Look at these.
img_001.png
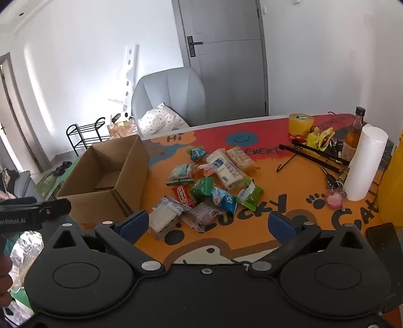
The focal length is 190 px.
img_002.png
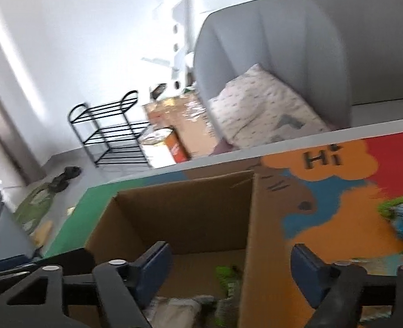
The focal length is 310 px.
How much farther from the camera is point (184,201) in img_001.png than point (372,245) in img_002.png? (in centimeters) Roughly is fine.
9
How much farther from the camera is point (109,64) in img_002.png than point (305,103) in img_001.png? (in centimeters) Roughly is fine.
91
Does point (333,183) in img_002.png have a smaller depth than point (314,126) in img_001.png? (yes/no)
yes
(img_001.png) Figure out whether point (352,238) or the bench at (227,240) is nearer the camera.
point (352,238)
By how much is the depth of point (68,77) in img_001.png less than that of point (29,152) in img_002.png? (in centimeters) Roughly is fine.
92
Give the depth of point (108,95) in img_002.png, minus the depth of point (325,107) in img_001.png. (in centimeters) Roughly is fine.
132
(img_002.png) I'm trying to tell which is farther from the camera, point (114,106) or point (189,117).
point (114,106)
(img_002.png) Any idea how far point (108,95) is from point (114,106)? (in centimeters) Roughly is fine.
10
